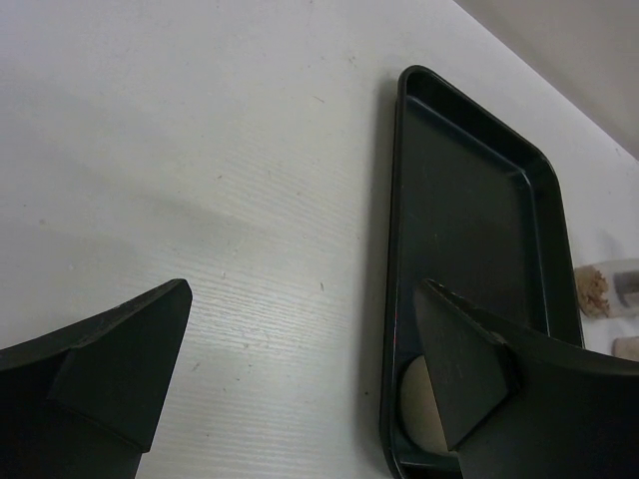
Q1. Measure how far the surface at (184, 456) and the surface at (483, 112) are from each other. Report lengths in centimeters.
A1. Just about 38.9 cm.

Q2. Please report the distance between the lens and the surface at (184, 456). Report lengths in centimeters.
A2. 18.3 cm or so.

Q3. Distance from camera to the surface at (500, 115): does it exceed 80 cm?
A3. no

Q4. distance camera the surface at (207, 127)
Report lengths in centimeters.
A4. 24.2 cm, roughly.

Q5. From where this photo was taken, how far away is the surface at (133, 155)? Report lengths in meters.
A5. 0.212 m, roughly.

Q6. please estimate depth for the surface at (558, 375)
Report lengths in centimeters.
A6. The depth is 6.1 cm.

